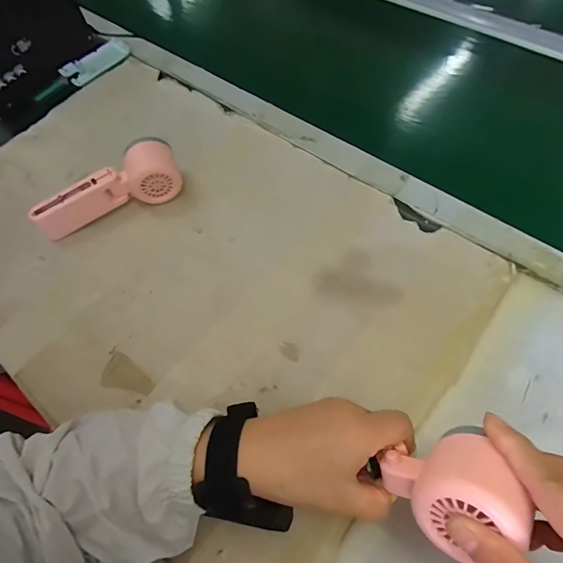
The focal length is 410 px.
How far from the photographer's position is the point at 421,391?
35.6 cm

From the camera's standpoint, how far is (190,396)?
36.7 centimetres

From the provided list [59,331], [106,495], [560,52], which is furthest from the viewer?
[560,52]

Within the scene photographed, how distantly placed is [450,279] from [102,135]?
0.539 metres

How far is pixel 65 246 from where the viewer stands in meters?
0.466

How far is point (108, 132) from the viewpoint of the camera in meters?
0.637

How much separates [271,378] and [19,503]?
20.2 centimetres

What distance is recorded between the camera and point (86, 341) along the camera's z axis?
0.411 m

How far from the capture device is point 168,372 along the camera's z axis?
1.255ft

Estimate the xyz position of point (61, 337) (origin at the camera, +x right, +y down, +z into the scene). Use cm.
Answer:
(-22.6, 5.8, 41.2)

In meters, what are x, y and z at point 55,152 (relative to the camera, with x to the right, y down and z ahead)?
(-0.305, -0.174, 0.552)

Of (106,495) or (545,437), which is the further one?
(545,437)

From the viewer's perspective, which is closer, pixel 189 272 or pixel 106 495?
pixel 106 495

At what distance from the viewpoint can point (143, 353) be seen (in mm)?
399

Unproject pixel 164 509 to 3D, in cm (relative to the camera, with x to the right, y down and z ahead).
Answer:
(-7.6, 14.7, 25.6)

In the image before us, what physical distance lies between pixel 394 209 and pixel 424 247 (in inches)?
2.37

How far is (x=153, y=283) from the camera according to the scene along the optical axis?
0.420 m

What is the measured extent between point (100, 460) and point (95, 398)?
124 millimetres

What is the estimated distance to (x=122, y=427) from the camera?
28.8 cm

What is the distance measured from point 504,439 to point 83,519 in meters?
0.270

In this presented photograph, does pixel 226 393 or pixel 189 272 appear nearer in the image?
pixel 226 393

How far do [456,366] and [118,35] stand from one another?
0.667 meters

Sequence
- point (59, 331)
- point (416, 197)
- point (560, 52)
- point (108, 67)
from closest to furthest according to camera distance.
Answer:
point (59, 331)
point (416, 197)
point (560, 52)
point (108, 67)
